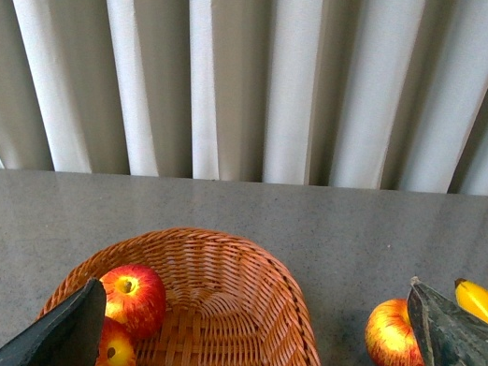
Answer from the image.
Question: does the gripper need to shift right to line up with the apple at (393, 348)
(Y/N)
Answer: Y

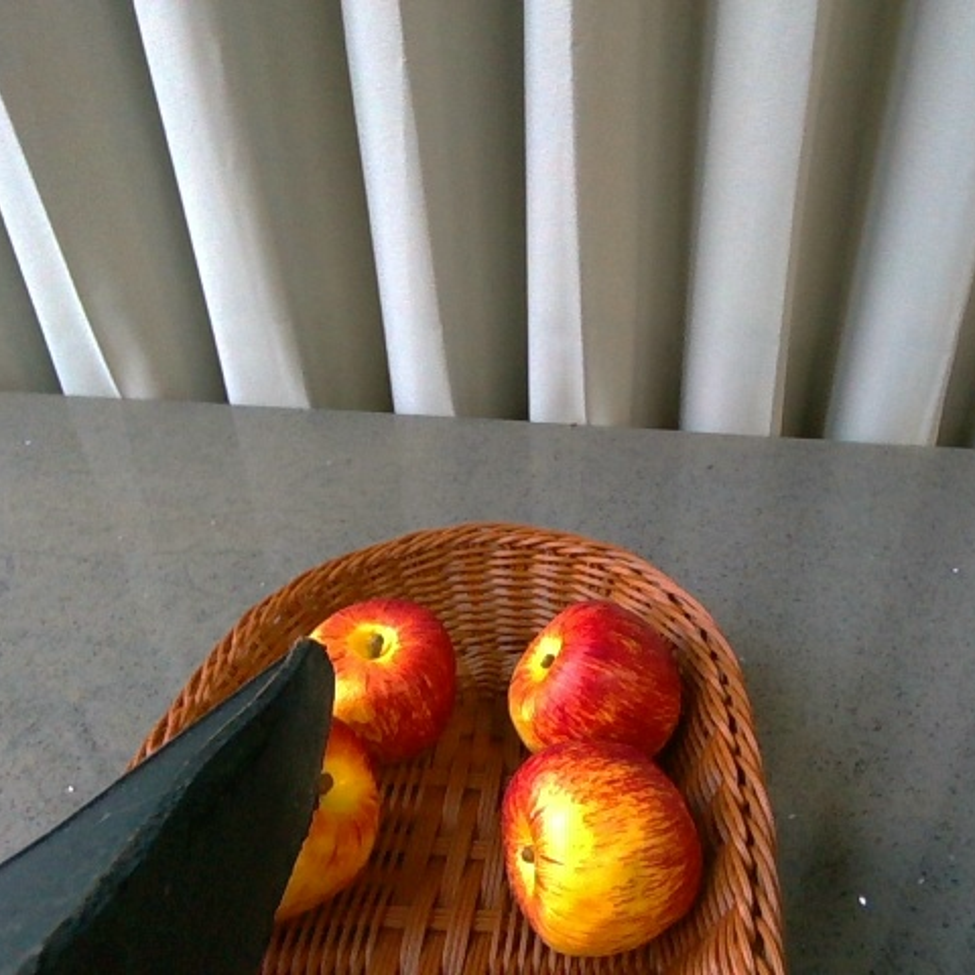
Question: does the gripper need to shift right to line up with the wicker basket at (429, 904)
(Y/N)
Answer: N

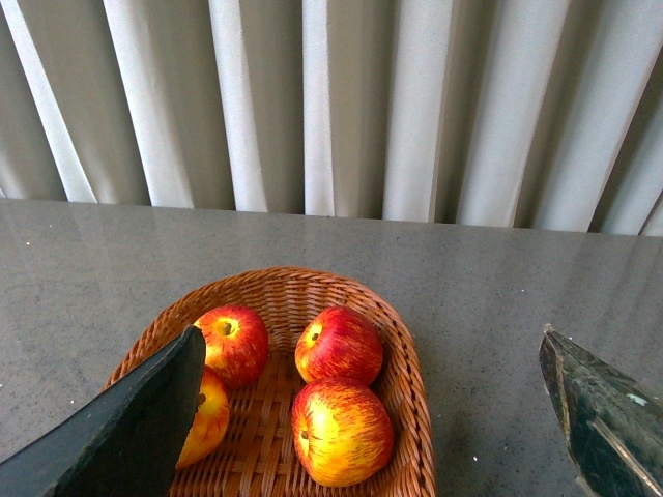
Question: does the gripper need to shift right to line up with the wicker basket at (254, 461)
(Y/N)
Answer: N

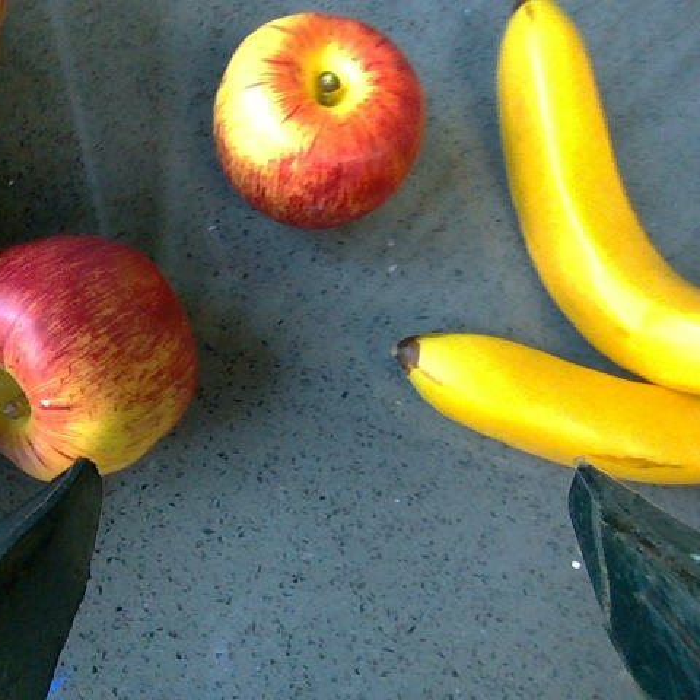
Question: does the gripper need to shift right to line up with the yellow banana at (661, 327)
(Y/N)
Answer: Y

